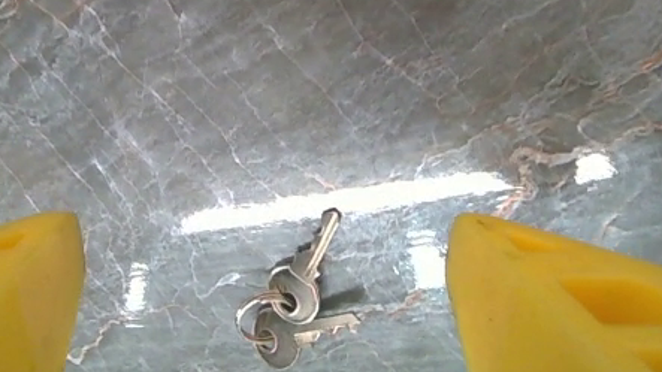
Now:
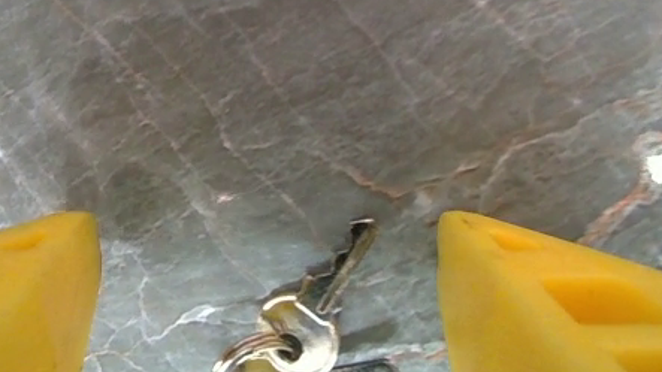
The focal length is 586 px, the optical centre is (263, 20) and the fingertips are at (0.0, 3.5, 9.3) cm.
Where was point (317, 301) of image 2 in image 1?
[304, 269]
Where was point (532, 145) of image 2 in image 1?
[439, 158]
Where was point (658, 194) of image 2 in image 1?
[535, 193]
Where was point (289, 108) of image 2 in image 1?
[273, 135]
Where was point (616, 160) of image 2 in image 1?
[500, 168]
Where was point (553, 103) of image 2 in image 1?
[448, 129]
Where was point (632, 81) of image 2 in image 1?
[501, 112]
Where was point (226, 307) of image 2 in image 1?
[247, 274]
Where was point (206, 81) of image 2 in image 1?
[220, 118]
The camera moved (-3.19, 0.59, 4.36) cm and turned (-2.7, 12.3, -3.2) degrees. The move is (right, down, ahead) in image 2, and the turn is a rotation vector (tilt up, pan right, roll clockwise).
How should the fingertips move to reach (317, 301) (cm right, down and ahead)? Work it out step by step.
Match in image 1: (304, 269)
Lens distortion: small
Without the rotation = (304, 269) rotated by (2.7, -12.3, 3.2) degrees = (165, 238)
Shift in x = 165 − 317 = -152 px
Pixels from centre = 165 − 263 = -98 px
Depth = (focal length × move right − pixels from centre × move ahead) / shift = (586 × (-3.19) − (-98) × 4.36) / (-152) = (-1869.34 − (-427.28)) / (-152) = -1442.06 / (-152) = 9.5 cm
Right of the camera = (x − centre x) × depth / focal length = (317 − 263) × 9.5 / 586 = 0.9 cm
Down from the camera = (y − centre y) × depth / focal length = (301 − 20) × 9.5 / 586 = 4.6 cm
Offset = (right, down, depth) − fingertips = (0.9, 4.6, 9.5) − (0.0, 3.5, 9.3) = (0.9, 1.1, 0.2) cm
Would closing now pinch that exact spot? maybe
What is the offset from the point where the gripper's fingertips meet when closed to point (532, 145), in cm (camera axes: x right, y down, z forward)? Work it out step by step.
Match in image 1: (439, 158)
Lens distortion: small
Without the rotation = (439, 158) rotated by (2.7, -12.3, 3.2) degrees = (301, 130)
Shift in x = 301 − 532 = -231 px
Pixels from centre = 301 − 263 = 38 px
Depth = (focal length × move right − pixels from centre × move ahead) / shift = (586 × (-3.19) − 38 × 4.36) / (-231) = (-1869.34 − 165.68) / (-231) = -2035.02 / (-231) = 8.8 cm
Right of the camera = (x − centre x) × depth / focal length = (532 − 263) × 8.8 / 586 = 4.0 cm
Down from the camera = (y − centre y) × depth / focal length = (145 − 20) × 8.8 / 586 = 1.9 cm
Offset = (right, down, depth) − fingertips = (4.0, 1.9, 8.8) − (0.0, 3.5, 9.3) = (4.0, -1.6, -0.5) cm
Would closing now pinch that exact spot? maybe
